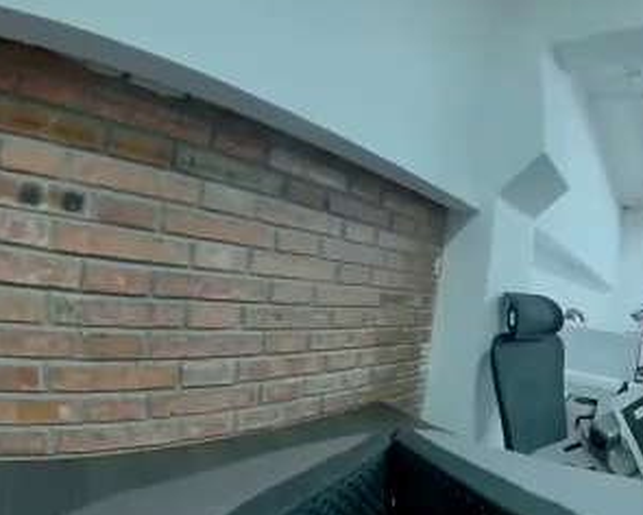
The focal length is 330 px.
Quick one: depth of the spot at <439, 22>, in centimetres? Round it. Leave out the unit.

83

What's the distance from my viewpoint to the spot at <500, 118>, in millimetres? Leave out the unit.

963

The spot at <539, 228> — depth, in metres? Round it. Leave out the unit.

1.33

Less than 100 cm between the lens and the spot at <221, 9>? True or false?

true

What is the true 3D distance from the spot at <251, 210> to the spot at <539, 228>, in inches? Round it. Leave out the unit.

52

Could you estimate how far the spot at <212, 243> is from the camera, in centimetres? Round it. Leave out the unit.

65

